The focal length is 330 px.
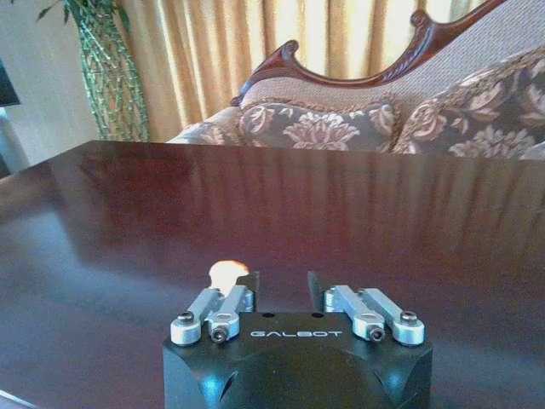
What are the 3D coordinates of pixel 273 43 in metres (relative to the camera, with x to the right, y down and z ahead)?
(0.033, -1.052, 2.132)

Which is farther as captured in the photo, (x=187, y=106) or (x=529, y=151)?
(x=187, y=106)

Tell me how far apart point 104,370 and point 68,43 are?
114.77 inches

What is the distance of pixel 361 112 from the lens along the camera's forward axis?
1420 mm

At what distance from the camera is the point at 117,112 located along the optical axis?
2023mm

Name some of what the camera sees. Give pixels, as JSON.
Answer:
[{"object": "scrap", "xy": [227, 271]}]

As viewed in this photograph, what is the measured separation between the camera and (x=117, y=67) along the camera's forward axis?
179.8 centimetres

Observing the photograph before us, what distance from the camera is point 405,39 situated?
1.830 m

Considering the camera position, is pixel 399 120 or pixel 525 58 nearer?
pixel 525 58

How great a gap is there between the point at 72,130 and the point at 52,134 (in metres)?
0.170

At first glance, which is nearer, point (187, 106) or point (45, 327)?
point (45, 327)

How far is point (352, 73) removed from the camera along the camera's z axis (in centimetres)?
206.9

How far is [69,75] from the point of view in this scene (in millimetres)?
2478

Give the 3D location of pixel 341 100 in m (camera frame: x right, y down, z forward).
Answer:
(0.334, -0.488, 1.534)

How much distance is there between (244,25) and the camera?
2.127 m

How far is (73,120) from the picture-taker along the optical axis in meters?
2.546

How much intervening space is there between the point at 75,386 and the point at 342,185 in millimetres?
340

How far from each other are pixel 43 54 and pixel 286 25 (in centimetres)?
168.8
